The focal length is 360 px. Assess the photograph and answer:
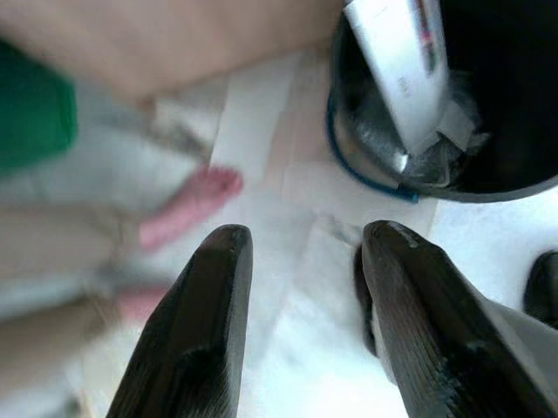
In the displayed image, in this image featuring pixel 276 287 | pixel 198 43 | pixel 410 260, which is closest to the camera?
pixel 410 260

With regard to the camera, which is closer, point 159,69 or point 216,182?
point 159,69

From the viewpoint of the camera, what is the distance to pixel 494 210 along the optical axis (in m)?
0.602

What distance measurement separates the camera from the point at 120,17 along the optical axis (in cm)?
42.1

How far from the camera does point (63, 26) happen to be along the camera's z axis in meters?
0.411

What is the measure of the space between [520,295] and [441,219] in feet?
0.583

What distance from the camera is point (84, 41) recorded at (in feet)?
1.458

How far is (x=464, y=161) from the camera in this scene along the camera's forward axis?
57.9 cm

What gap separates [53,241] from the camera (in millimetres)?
449

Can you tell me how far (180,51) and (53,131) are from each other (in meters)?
0.471

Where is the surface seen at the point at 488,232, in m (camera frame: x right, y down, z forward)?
(0.349, 0.045, 0.602)

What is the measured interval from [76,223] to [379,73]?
0.455 metres

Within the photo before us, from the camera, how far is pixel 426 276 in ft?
0.223

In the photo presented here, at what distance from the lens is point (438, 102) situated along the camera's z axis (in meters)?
0.529

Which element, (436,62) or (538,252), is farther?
(538,252)

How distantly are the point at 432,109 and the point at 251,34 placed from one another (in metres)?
0.294

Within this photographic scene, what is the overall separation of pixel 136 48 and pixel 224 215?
322 mm

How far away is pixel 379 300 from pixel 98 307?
2.000 ft

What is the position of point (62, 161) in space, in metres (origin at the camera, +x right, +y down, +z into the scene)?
(-0.540, -0.110, 0.861)

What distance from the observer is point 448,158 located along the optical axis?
0.587 m

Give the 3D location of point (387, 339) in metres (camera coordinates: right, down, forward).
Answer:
(0.025, 0.031, 0.084)

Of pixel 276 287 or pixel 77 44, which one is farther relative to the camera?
pixel 276 287

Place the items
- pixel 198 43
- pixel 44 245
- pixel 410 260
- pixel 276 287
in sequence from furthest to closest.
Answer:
pixel 276 287 > pixel 198 43 > pixel 44 245 > pixel 410 260
